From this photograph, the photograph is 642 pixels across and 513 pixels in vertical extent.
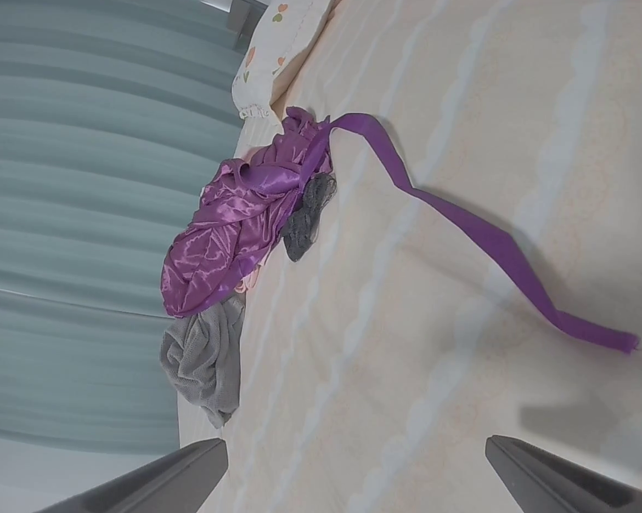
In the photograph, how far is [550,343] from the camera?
81mm

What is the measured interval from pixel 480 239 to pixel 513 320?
1.54 inches

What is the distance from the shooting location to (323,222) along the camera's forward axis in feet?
0.868

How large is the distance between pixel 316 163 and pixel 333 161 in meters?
0.019

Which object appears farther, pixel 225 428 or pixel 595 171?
pixel 225 428

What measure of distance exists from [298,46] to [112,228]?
4.557 feet

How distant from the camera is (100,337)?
60.76 inches

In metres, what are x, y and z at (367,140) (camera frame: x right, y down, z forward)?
(0.036, -0.093, 0.220)

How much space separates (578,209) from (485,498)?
12.3 cm

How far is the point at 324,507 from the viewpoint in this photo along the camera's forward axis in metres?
0.160

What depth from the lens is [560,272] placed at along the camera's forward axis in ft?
0.279

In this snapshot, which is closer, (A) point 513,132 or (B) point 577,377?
(B) point 577,377

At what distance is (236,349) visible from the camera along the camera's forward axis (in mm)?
419

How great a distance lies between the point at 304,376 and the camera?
228 mm

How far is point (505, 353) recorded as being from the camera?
0.312 feet

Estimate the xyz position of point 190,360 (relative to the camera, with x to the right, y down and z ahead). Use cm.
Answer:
(-19.7, 14.8, 38.6)

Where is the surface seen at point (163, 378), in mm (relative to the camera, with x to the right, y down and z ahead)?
(-1184, 854, 1829)

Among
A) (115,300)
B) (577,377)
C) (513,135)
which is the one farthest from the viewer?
(115,300)

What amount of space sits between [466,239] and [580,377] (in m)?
0.080

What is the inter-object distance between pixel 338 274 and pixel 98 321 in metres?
1.941

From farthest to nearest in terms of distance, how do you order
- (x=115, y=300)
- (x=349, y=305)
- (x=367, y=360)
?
(x=115, y=300), (x=349, y=305), (x=367, y=360)

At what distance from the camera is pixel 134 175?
1303mm

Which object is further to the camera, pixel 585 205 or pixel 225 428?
pixel 225 428
